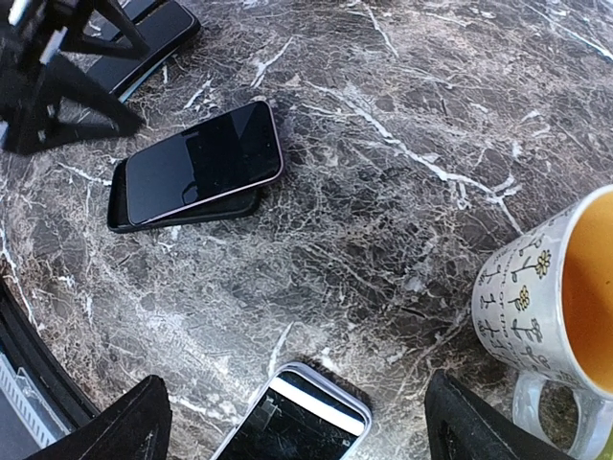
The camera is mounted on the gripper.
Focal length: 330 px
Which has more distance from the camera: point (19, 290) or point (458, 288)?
Point (19, 290).
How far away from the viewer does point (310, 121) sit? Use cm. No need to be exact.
About 26cm.
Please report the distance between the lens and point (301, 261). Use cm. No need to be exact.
About 23cm.
